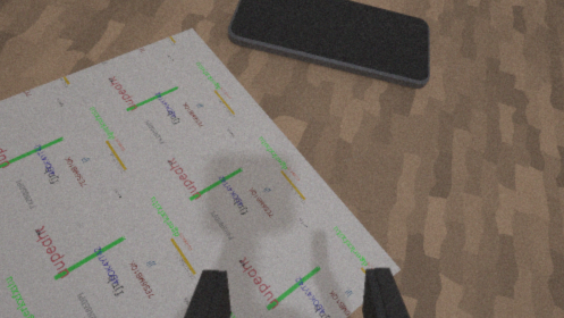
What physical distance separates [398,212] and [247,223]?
0.087 metres

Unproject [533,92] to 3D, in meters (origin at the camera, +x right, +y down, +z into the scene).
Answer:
(0.192, -0.050, 0.294)

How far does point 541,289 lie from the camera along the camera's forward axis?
21.5cm

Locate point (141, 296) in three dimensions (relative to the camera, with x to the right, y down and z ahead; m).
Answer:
(-0.066, 0.065, 0.191)

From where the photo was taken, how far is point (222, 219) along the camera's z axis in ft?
0.706

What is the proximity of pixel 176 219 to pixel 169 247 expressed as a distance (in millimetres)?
15

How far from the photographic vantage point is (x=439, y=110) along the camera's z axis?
0.897 ft

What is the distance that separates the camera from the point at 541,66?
1.020ft

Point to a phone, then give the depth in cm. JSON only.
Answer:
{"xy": [331, 32], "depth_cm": 28.8}

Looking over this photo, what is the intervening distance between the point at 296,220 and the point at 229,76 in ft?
0.356

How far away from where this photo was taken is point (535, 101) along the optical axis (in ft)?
0.950

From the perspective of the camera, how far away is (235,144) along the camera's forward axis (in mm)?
240

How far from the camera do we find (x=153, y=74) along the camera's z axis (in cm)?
26.0

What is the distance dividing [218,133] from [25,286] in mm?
120

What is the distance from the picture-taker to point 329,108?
0.263 metres
